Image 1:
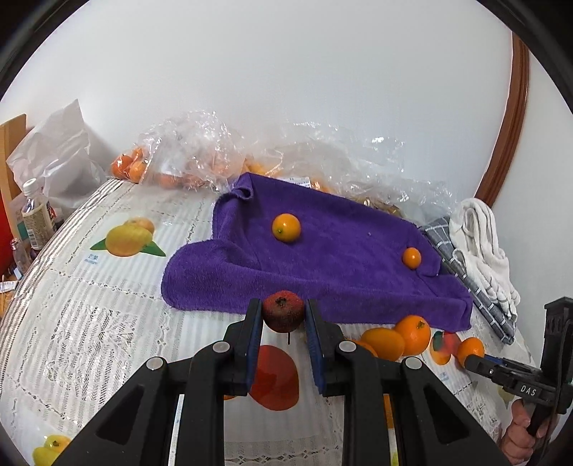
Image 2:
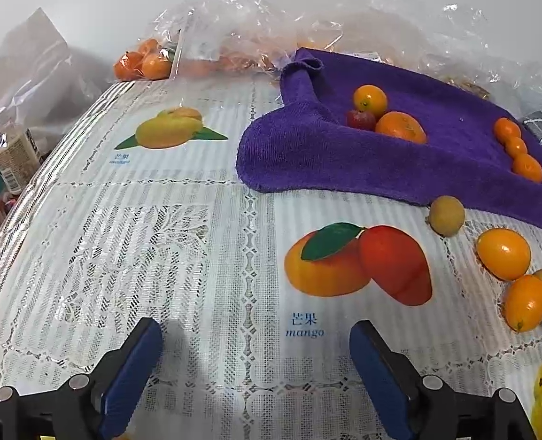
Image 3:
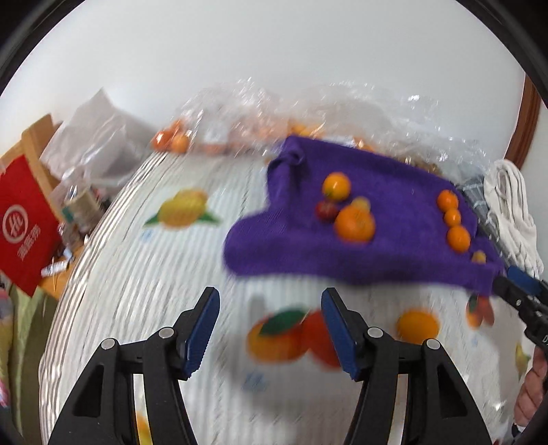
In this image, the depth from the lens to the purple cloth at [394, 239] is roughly 21.1 centimetres.
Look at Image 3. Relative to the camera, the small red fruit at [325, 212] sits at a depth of 20.6 centimetres.
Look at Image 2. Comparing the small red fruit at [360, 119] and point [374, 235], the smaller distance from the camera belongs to point [374, 235].
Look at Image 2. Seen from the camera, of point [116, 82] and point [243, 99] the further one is point [116, 82].
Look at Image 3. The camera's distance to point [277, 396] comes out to 11.3 centimetres.
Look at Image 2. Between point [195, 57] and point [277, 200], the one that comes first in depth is point [277, 200].
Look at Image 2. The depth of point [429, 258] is 15.0 centimetres.
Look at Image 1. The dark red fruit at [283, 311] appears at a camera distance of 11.0 centimetres.
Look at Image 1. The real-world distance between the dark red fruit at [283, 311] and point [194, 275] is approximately 8.1 centimetres.
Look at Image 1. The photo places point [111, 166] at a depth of 26.0 centimetres.
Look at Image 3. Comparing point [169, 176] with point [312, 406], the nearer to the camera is point [312, 406].
